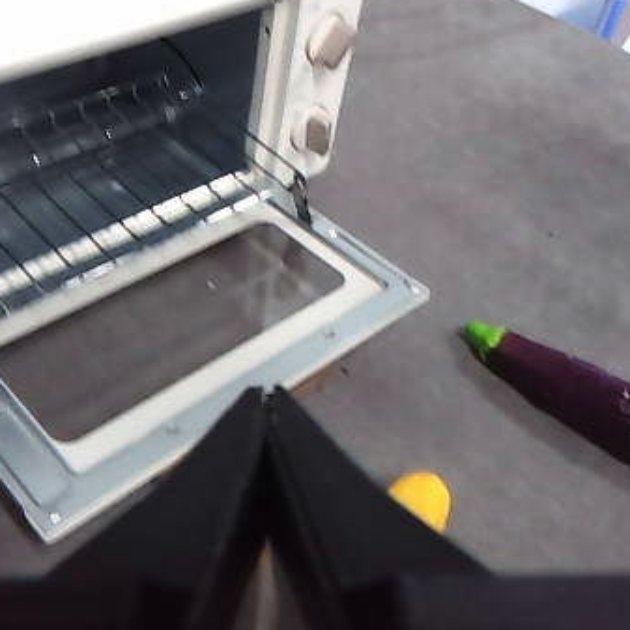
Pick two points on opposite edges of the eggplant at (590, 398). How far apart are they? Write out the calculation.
Actual size: about 4.0 cm
Endpoints: (576, 428), (604, 371)
Size in the image = sqrt((604 - 576)^2 + (428 - 371)^2) = 64 px
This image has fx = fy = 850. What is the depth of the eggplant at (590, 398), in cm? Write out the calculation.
Depth = focal length * actual size / size in the image = 850 * 4.0 / 64 = 53.1 cm
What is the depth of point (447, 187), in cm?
73.6
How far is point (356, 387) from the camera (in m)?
0.556
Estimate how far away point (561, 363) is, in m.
0.548
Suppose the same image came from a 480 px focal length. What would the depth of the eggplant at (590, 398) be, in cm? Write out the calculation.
Depth = focal length * actual size / size in the image = 480 * 4.0 / 64 = 30.0 cm
